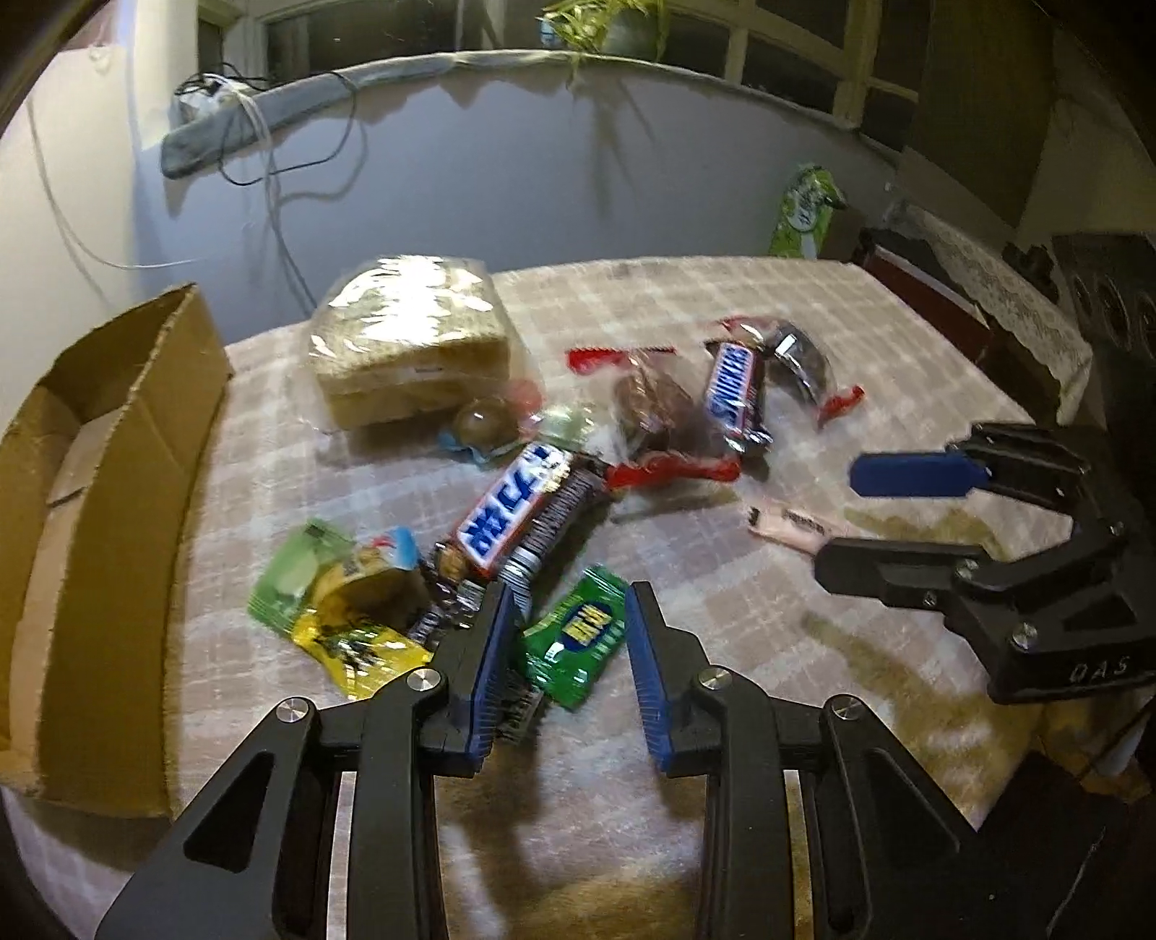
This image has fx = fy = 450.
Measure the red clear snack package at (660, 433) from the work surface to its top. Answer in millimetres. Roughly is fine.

29

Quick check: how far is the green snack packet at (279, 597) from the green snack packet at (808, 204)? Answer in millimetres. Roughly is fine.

991

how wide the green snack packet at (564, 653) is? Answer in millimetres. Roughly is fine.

23

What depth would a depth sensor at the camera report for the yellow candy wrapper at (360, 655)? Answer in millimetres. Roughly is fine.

116

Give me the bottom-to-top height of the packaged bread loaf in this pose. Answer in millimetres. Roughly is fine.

49

